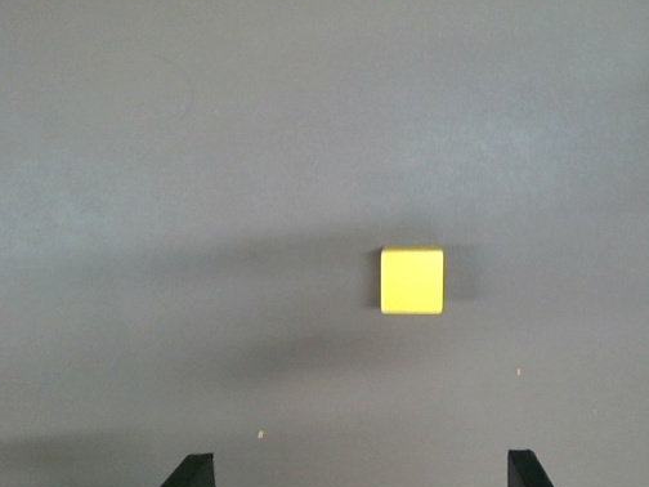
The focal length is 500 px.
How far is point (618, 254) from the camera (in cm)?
43.5
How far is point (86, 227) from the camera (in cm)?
44.0
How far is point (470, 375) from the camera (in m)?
0.455
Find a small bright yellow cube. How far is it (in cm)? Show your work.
Pixel: (410, 269)
Opposite edges: (412, 248), (412, 313)
Apparent size = 313 - 248 = 65 px
Physical size: about 5.2 cm
Depth = focal length * physical size / apparent size = 500 * 5.2 / 65 = 40.0 cm
